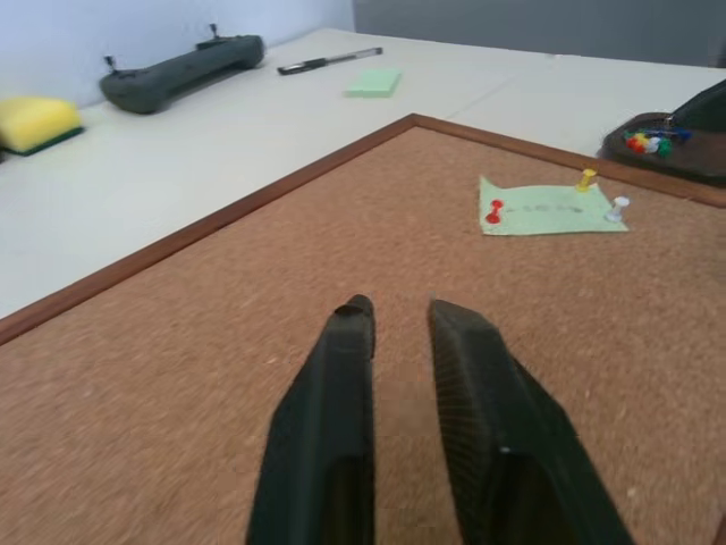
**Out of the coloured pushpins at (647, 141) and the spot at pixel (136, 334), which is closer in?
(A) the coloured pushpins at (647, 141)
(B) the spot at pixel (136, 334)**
(B)

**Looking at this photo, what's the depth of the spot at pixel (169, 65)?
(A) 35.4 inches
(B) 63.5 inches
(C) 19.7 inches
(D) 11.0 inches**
(C)

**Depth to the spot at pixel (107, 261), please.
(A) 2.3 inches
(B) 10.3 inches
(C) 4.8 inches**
(B)

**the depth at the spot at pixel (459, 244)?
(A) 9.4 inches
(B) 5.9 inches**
(A)

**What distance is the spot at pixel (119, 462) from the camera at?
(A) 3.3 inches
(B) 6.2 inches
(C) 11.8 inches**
(B)

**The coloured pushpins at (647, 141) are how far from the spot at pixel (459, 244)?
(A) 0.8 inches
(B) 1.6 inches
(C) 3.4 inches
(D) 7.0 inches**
(D)

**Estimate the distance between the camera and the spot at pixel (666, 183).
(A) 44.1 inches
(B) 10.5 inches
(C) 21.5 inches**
(B)

